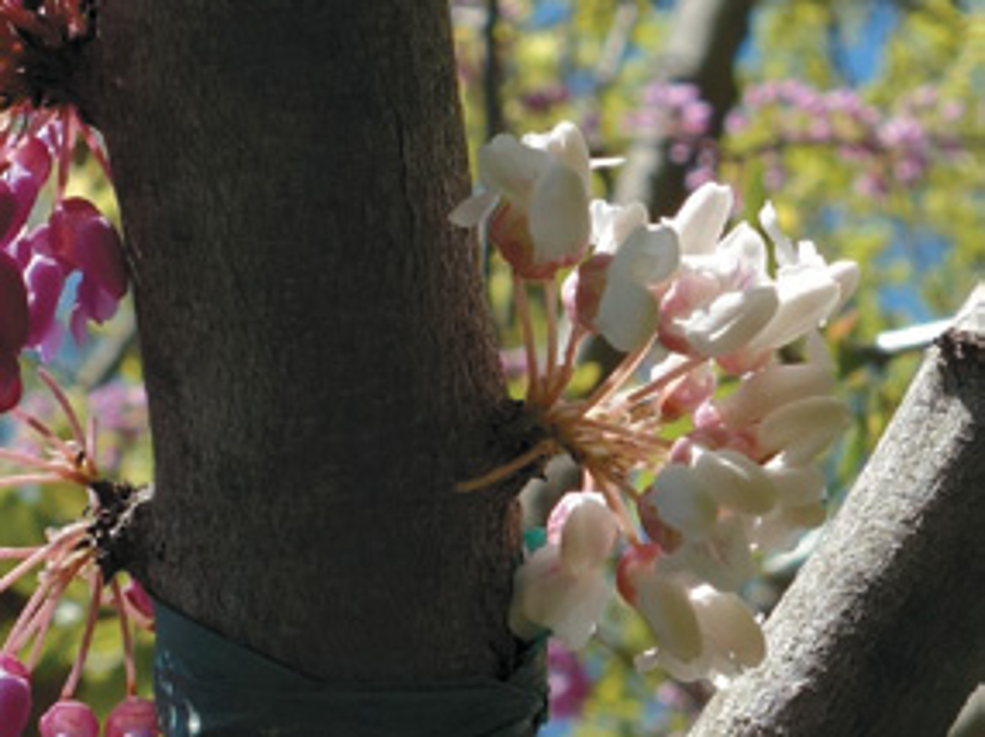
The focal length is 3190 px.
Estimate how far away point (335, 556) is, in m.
0.257
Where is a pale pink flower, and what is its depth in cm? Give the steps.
Position in the image: (566, 573)
Endpoints: (535, 635), (597, 497)
Apparent size = sqrt((597 - 535)^2 + (635 - 497)^2) = 151 px
Real size: about 1.2 cm
Distance = focal length * real size / apparent size = 3190 * 1.2 / 151 = 25.4 cm
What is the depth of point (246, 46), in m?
0.255
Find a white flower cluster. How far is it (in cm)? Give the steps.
Position in the image: (666, 401)
Endpoints: (569, 125), (714, 676)
Apparent size = sqrt((714 - 569)^2 + (676 - 125)^2) = 570 px
Real size: about 4.7 cm
Distance = focal length * real size / apparent size = 3190 * 4.7 / 570 = 26.3 cm
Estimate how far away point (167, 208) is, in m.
0.260
